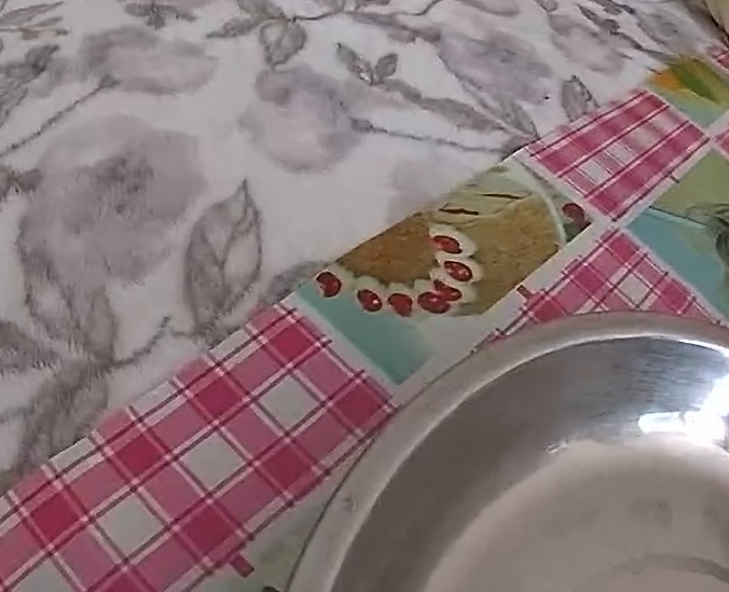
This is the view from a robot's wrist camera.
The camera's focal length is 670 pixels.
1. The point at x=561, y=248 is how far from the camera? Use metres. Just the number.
0.236
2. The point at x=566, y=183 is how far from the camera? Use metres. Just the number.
0.260
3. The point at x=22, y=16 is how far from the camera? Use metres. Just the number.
0.274
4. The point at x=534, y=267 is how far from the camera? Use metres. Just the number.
0.227
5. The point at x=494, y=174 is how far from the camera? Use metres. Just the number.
0.253
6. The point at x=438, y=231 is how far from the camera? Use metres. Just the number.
0.227
